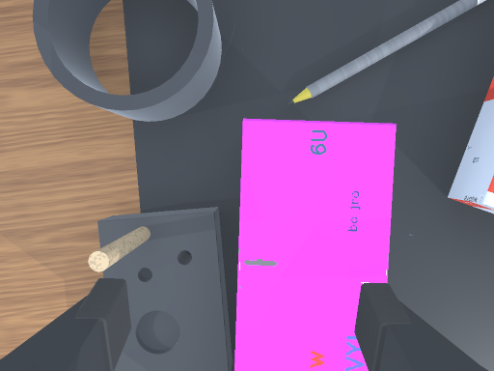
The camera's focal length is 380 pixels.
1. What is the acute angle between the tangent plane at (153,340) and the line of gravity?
About 90 deg
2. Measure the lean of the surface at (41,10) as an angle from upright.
About 90 deg
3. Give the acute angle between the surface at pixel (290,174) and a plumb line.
About 90 deg
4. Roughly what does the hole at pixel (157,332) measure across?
About 3 cm
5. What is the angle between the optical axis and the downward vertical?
About 3 deg
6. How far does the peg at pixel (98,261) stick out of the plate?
About 6 cm
